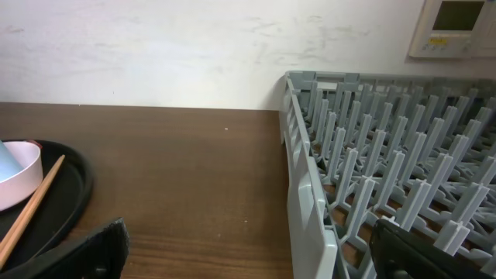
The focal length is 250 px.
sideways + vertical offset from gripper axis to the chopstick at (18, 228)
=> 25.7 centimetres left; 13.7 centimetres down.
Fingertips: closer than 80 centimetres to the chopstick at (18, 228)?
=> Yes.
